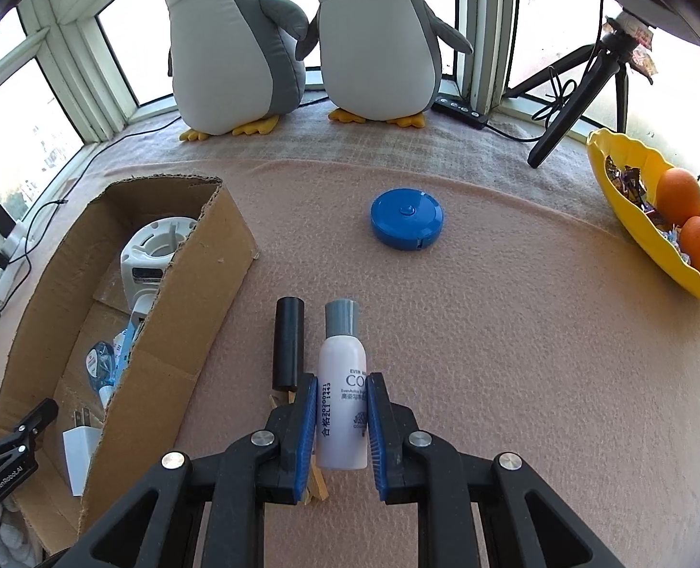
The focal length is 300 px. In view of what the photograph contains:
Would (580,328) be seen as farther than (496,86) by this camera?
No

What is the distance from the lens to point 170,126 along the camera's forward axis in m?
0.380

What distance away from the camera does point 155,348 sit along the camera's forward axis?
0.113 m

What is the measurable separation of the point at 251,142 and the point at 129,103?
1.503 ft

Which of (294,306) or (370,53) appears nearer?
(294,306)

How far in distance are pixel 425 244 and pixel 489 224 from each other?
2.28 inches

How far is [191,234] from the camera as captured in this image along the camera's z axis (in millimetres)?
129

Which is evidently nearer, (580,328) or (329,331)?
(329,331)

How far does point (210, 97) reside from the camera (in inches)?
10.49

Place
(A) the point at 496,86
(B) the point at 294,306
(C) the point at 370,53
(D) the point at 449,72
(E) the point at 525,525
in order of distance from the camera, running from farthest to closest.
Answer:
(D) the point at 449,72 > (A) the point at 496,86 > (C) the point at 370,53 > (B) the point at 294,306 > (E) the point at 525,525

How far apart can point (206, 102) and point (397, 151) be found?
23.0cm

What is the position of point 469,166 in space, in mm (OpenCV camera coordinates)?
(107, -106, 237)

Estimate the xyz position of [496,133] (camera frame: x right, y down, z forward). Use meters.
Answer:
(0.162, -0.169, 0.271)

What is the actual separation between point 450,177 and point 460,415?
0.613ft

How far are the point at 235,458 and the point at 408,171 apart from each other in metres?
0.238

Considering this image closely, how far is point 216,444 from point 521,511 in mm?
152

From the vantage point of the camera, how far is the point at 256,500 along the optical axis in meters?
0.053

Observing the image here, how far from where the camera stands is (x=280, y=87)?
270 millimetres

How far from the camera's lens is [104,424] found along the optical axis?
0.269 ft

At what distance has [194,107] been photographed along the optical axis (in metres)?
0.280

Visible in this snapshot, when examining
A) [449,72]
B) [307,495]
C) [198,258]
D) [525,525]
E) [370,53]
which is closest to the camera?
[525,525]

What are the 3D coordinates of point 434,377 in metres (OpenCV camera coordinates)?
(0.045, 0.049, 0.148)

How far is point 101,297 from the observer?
0.632 feet
